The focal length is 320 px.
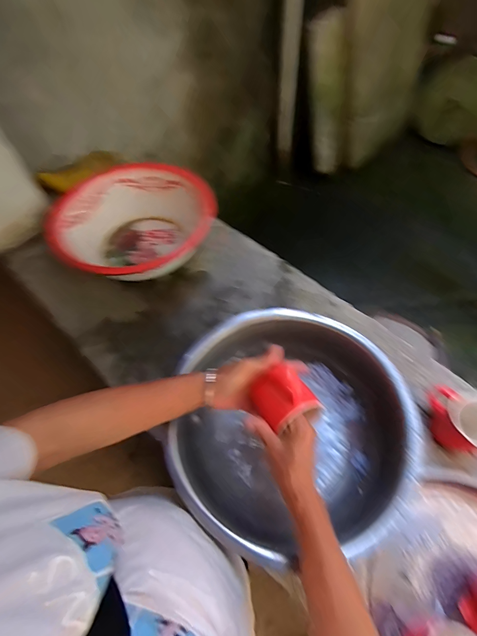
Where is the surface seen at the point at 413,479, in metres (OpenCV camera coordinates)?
(0.228, 0.210, 0.413)

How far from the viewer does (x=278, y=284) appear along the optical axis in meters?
0.74

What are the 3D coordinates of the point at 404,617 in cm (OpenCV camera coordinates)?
(22.9, 41.3, 43.9)

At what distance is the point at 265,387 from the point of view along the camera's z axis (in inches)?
18.83

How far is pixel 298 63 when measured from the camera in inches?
61.86

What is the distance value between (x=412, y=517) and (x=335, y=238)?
5.888 ft

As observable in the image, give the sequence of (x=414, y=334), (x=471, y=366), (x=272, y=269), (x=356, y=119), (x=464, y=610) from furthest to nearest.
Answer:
1. (x=356, y=119)
2. (x=471, y=366)
3. (x=414, y=334)
4. (x=272, y=269)
5. (x=464, y=610)

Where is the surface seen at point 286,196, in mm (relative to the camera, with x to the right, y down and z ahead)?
(279, -703, 1838)

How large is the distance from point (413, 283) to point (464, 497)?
5.776 ft

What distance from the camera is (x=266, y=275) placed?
764 mm

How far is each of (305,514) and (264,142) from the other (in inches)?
63.91

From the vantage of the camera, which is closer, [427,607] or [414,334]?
[427,607]

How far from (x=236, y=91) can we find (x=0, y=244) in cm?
105.0

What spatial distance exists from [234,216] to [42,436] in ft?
5.09

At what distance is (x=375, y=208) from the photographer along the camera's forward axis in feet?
6.57

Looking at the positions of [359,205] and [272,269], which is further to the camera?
[359,205]

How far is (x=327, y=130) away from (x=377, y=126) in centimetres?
39.7

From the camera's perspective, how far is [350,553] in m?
0.39

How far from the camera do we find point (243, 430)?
524 millimetres

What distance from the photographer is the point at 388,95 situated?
1.90 metres

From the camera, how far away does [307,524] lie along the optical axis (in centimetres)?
34.9

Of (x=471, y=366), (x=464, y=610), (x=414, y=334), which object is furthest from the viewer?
(x=471, y=366)

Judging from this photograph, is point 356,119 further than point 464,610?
Yes
